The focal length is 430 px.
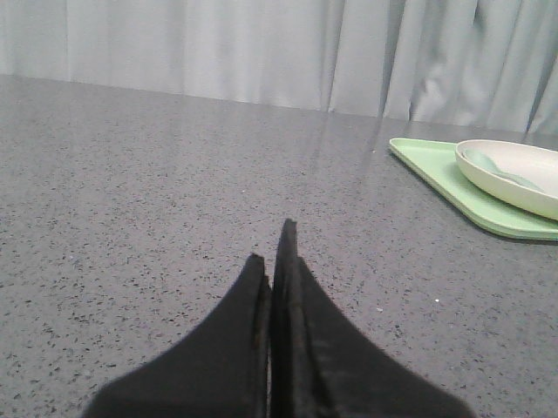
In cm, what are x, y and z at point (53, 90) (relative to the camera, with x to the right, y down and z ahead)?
(-33.7, -14.9, 64.3)

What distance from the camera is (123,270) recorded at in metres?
0.26

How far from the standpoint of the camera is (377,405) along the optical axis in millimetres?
57

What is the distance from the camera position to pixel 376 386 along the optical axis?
6.2 centimetres

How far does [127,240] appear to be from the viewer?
0.966 ft

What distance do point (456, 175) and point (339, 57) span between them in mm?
330

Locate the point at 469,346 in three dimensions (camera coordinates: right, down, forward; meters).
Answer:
(0.107, 0.088, 0.243)

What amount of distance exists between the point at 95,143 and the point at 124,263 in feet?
0.77

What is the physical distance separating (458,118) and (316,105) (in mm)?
287

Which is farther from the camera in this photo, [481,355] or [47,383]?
[481,355]

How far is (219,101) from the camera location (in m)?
0.74

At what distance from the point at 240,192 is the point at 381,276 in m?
0.16

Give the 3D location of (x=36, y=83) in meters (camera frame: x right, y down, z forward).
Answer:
(-0.377, -0.165, 0.667)

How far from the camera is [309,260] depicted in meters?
0.32

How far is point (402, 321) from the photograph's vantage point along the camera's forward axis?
255mm

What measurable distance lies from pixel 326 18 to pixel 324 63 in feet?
0.24

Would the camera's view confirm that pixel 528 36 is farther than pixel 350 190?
Yes

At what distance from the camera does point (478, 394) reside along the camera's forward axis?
0.693 feet

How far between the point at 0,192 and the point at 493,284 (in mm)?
376

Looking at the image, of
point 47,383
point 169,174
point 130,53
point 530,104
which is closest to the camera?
point 47,383

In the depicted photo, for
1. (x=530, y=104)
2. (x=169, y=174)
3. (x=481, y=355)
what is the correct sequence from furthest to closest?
(x=530, y=104), (x=169, y=174), (x=481, y=355)

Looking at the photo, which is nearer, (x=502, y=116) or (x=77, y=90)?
(x=77, y=90)

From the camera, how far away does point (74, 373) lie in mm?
190
